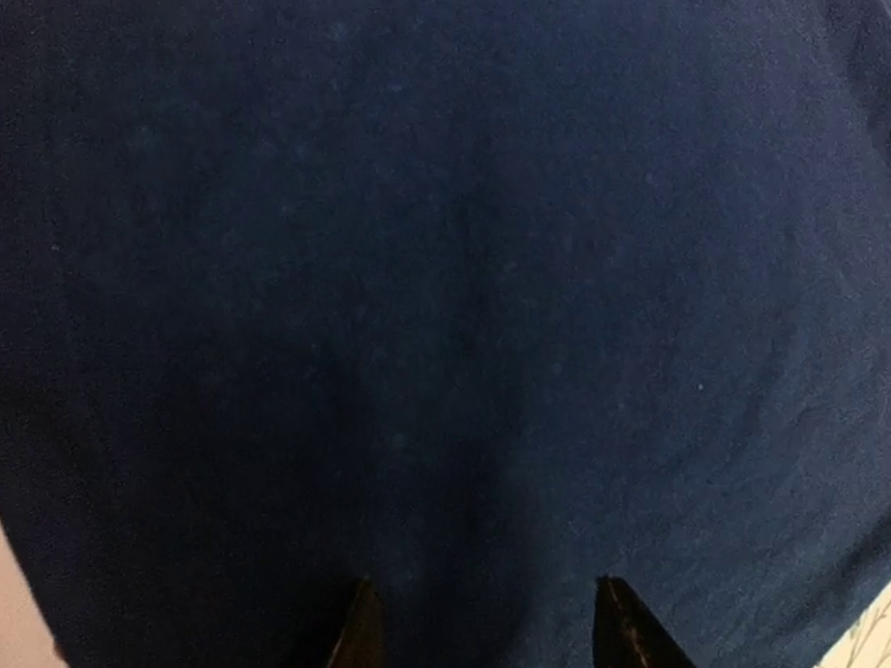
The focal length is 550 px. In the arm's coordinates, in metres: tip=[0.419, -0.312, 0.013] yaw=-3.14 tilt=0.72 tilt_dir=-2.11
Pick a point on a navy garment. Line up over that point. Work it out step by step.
Navy garment: pixel (482, 281)
Where the gripper would land: (466, 587)
Gap right in the picture ≈ 0.003 m
Gap up in the picture ≈ 0.064 m
Picture right, in the arm's axes = (cos(yaw), sin(yaw)) = (cos(-3.14), sin(-3.14)) = (-1.000, -0.002)
Picture up, in the arm's axes = (-sin(yaw), cos(yaw)) = (0.002, -1.000)
Move = gap right * picture right + gap up * picture up = 0.003 * (-1.000, -0.002) + 0.064 * (0.002, -1.000) = (-0.003, -0.064) m
New position = tip + move = (0.419, -0.312) + (-0.003, -0.064) = (0.416, -0.376) m
Length of the move = sqrt((-0.003)^2 + (-0.064)^2) = 0.064 m
Already lined up (within 0.02 m)? 0.064 >= 0.02, so no
